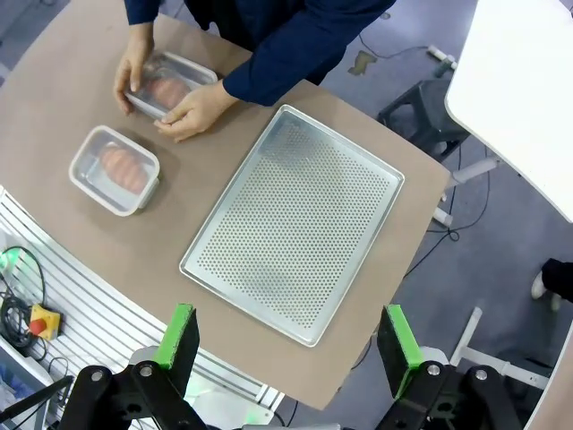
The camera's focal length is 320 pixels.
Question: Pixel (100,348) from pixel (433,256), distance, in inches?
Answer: 60.3 inches

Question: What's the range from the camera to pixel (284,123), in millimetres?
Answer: 663 millimetres

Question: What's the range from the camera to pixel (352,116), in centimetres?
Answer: 67.9 centimetres

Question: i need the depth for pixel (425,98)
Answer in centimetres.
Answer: 121.7 centimetres

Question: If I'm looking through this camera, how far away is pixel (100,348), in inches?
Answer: 27.4 inches

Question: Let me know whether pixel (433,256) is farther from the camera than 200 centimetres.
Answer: no

